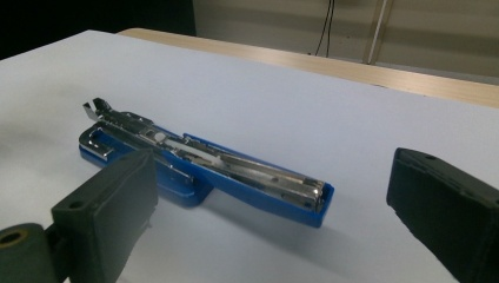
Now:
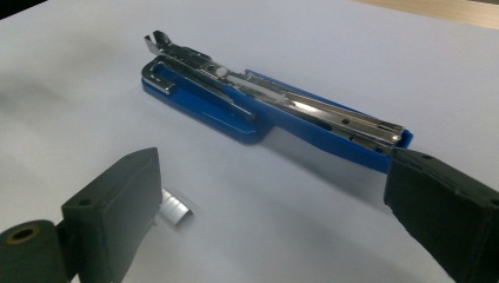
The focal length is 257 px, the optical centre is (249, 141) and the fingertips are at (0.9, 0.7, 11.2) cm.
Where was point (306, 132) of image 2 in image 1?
[241, 192]
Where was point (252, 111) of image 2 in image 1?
[190, 174]
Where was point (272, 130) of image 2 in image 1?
[211, 192]
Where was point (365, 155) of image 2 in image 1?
[296, 211]
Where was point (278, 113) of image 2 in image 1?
[214, 175]
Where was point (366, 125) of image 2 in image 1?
[293, 182]
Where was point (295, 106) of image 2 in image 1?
[229, 167]
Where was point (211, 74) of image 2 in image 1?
[149, 139]
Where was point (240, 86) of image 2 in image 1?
[178, 150]
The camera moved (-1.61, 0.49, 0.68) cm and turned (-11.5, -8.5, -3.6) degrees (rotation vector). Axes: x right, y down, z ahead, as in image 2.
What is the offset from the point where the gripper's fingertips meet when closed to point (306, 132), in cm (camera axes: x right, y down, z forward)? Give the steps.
In image 1: (241, 192)
Lens distortion: small
With the camera's turn undone = (241, 192) rotated by (11.5, 8.5, 3.6) degrees = (278, 140)
Disparity in x = 278 − 306 = -28 px
Pixels from centre = 278 − 249 = 29 px
Depth = (focal length × move right − pixels from centre × move ahead) ÷ disparity = (257 × (-1.61) − 29 × 0.68) ÷ (-28) = (-413.77 − 19.72) ÷ (-28) = -433.49 ÷ (-28) = 15.5 cm
Right of the camera = (x − centre x) × depth ÷ focal length = (306 − 249) × 15.5 ÷ 257 = 3.4 cm
Down from the camera = (y − centre y) × depth ÷ focal length = (132 − 141) × 15.5 ÷ 257 = -0.5 cm
From the fingertips = (right, down, depth) − fingertips = (3.4, -0.5, 15.5) − (0.9, 0.7, 11.2) = (2.5, -1.2, 4.3) cm
If I closed now, would that point be between the fingertips? no
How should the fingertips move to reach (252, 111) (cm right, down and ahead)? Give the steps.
In image 1: (190, 174)
Lens distortion: small
With the camera's turn undone = (190, 174) rotated by (11.5, 8.5, 3.6) degrees = (229, 119)
Disparity in x = 229 − 252 = -23 px
Pixels from centre = 229 − 249 = -20 px
Depth = (focal length × move right − pixels from centre × move ahead) ÷ disparity = (257 × (-1.61) − (-20) × 0.68) ÷ (-23) = (-413.77 − (-13.6)) ÷ (-23) = -400.17 ÷ (-23) = 17.4 cm
Right of the camera = (x − centre x) × depth ÷ focal length = (252 − 249) × 17.4 ÷ 257 = 0.2 cm
Down from the camera = (y − centre y) × depth ÷ focal length = (111 − 141) × 17.4 ÷ 257 = -2.0 cm
From the fingertips = (right, down, depth) − fingertips = (0.2, -2.0, 17.4) − (0.9, 0.7, 11.2) = (-0.7, -2.7, 6.2) cm
If I closed now, would that point be between the fingertips? no
